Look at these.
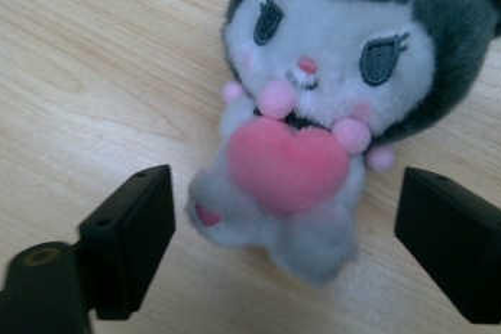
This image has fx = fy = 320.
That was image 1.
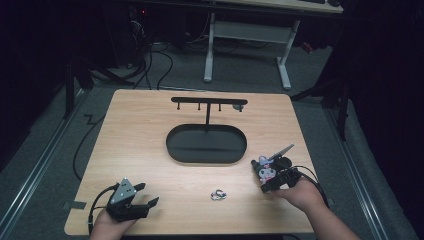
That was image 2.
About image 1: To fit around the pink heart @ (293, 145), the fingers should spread 30 mm.
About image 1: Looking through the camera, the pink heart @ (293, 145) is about 78 mm away.
